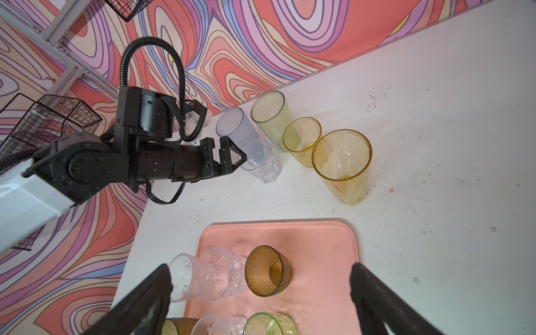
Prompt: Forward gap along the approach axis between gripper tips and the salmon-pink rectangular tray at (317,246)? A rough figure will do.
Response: 0.20 meters

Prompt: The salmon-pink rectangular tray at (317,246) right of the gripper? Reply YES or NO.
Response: YES

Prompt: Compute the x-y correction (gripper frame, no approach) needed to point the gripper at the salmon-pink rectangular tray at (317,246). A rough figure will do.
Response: 0.12 meters right, 0.21 meters down

